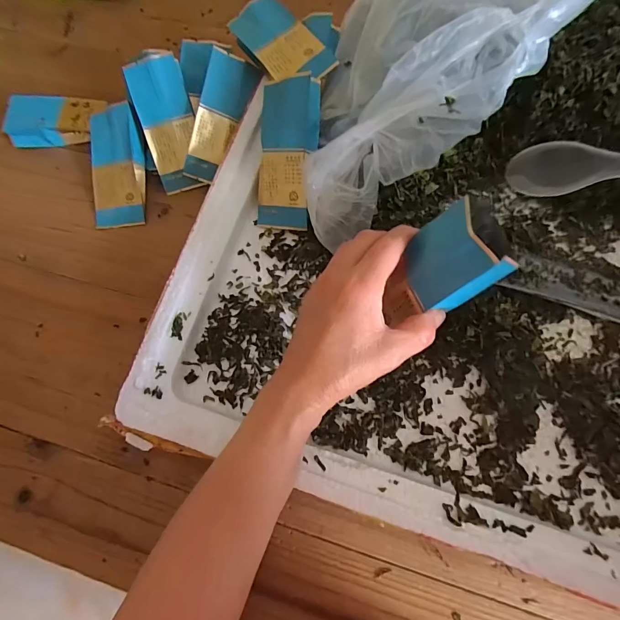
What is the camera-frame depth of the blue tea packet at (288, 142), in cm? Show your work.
Edges: (296, 74), (291, 230)
Real size across the line of sight: about 14.1 cm
Size in the image = sqrt((296 - 291)^2 + (230 - 74)^2) = 156 px
Focal length: about 370 px
Depth = focal length * real size / size in the image = 370 * 14.1 / 156 = 33.4 cm
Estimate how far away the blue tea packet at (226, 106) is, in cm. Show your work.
Edges: (238, 58), (197, 180)
Real size across the line of sight: about 13.4 cm
Size in the image = sqrt((238 - 197)^2 + (180 - 58)^2) = 129 px
Depth = focal length * real size / size in the image = 370 * 13.4 / 129 = 38.4 cm
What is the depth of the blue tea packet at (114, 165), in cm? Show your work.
Edges: (114, 104), (123, 226)
Real size across the line of sight: about 13.2 cm
Size in the image = sqrt((123 - 114)^2 + (226 - 104)^2) = 122 px
Depth = focal length * real size / size in the image = 370 * 13.2 / 122 = 40.0 cm
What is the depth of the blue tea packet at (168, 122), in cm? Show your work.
Edges: (144, 52), (185, 191)
Real size across the line of sight: about 15.3 cm
Size in the image = sqrt((185 - 144)^2 + (191 - 52)^2) = 145 px
Depth = focal length * real size / size in the image = 370 * 15.3 / 145 = 39.0 cm
